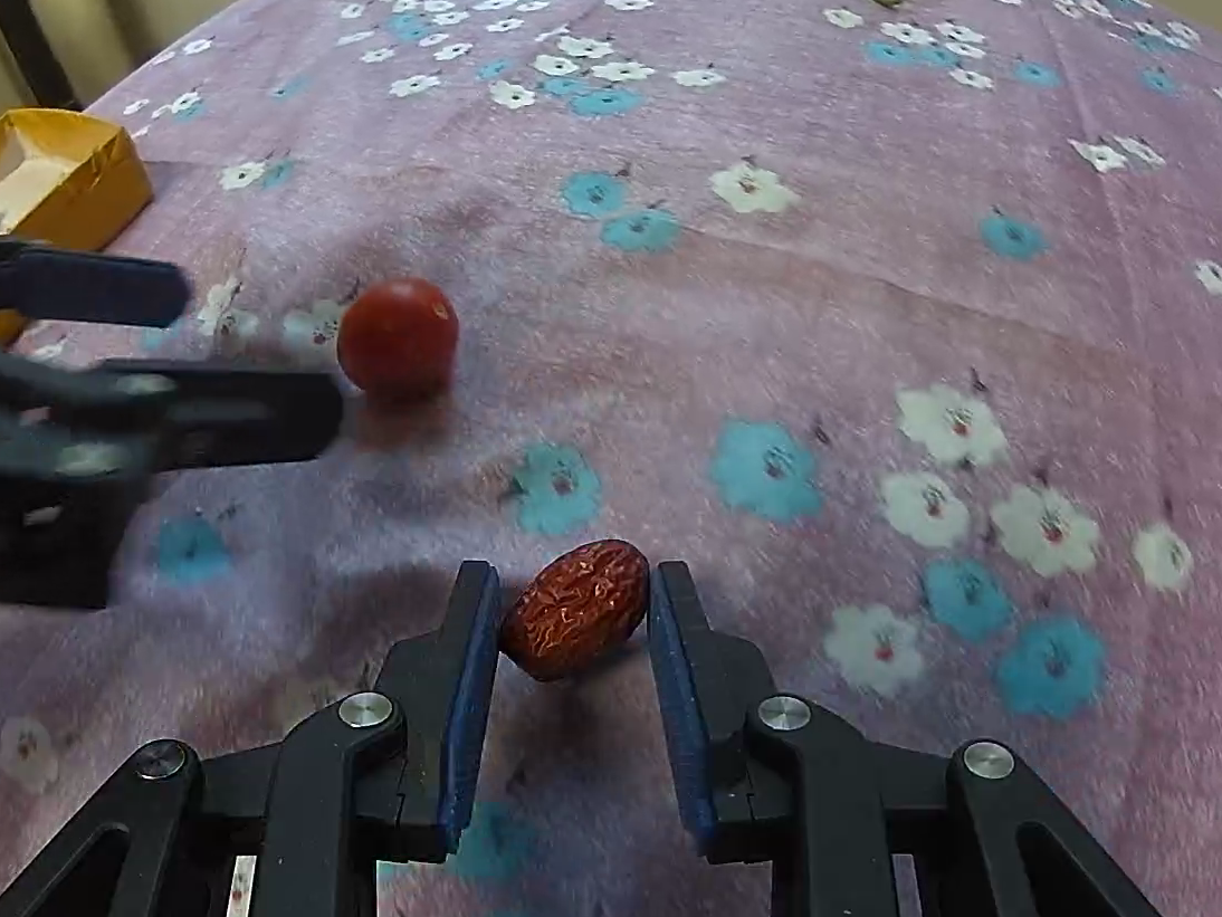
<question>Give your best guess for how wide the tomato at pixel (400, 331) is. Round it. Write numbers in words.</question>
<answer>Three centimetres.</answer>
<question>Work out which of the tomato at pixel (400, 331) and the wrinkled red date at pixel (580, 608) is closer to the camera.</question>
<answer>The wrinkled red date.</answer>
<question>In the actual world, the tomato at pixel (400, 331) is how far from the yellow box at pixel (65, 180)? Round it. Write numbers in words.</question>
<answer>Twenty-two centimetres.</answer>
